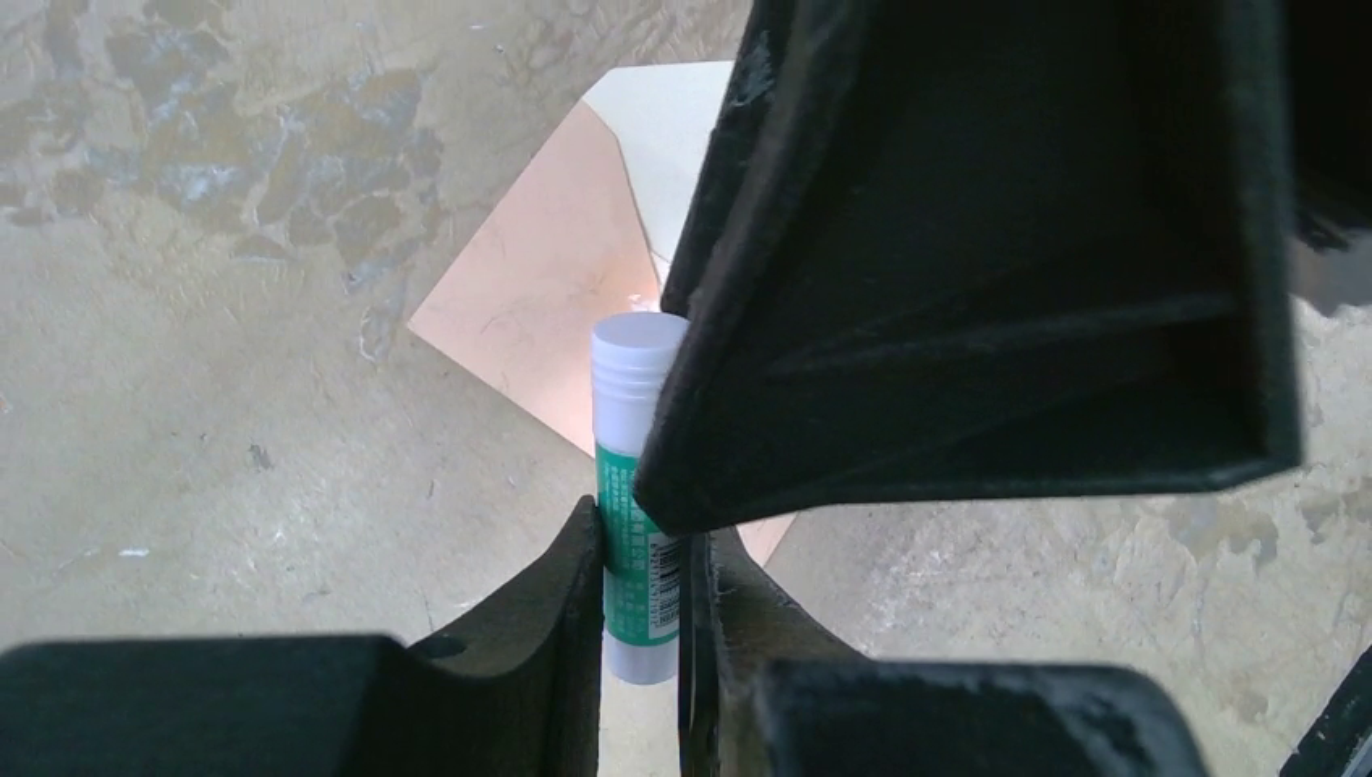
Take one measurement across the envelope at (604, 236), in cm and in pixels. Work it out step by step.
Physical span ~ 16.1 cm
Edges: (499, 390), (726, 61)
Span in pixels = sqrt((726 - 499)**2 + (390 - 61)**2) = 400 px
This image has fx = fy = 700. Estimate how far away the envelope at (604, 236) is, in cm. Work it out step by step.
Depth = focal length * physical span / span in pixels = 700 * 16.1 / 400 = 28.2 cm
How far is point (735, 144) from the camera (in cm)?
11.5
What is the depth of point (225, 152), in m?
0.264
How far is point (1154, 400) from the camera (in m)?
0.075
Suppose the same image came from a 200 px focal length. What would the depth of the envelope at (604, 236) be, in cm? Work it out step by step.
Depth = focal length * physical span / span in pixels = 200 * 16.1 / 400 = 8.1 cm
